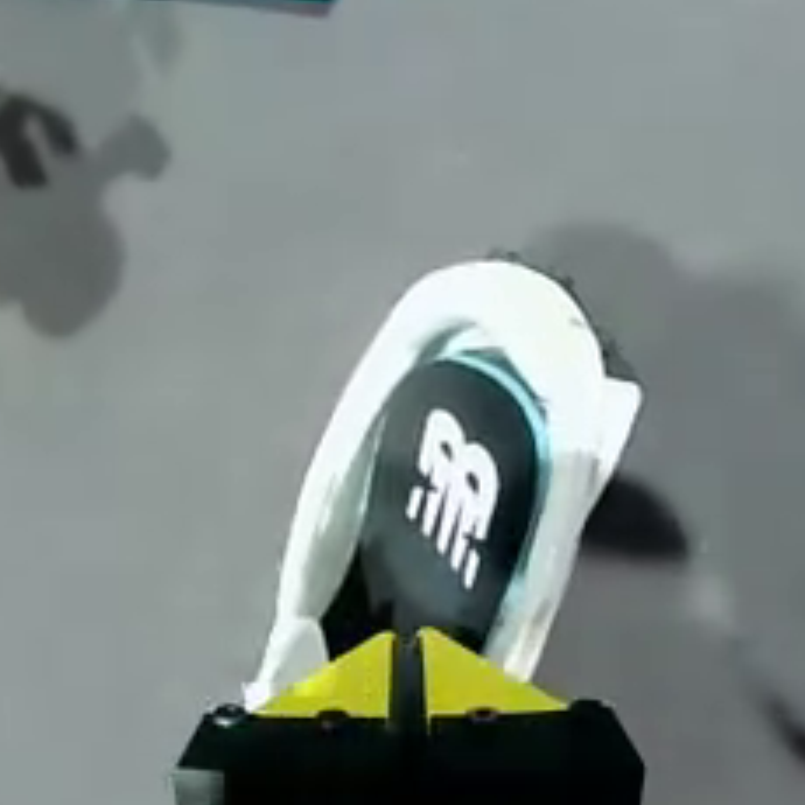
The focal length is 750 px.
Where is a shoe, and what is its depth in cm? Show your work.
Pixel: (481, 421)
Edges: (313, 455), (573, 559)
Size in pixels = √((573 − 313)² + (559 − 455)²) = 280 px
True size ≈ 8.4 cm
Distance from the camera = focal length × true size ÷ size in pixels = 750 × 8.4 ÷ 280 = 22.5 cm
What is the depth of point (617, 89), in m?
0.304
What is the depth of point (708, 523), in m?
0.271
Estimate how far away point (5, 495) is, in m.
0.350
